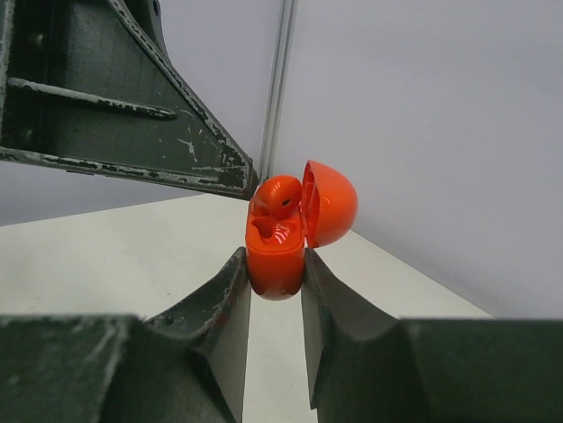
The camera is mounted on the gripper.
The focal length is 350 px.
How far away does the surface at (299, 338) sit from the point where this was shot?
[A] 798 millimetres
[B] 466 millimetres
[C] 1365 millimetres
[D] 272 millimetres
[B] 466 millimetres
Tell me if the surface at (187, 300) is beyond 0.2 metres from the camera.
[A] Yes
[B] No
[B] No
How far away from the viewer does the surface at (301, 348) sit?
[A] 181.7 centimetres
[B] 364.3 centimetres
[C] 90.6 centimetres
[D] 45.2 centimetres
[D] 45.2 centimetres
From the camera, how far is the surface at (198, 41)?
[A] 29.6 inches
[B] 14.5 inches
[A] 29.6 inches
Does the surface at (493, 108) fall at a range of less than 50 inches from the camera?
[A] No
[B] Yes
[B] Yes
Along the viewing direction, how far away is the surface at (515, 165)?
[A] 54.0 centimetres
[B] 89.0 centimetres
[A] 54.0 centimetres
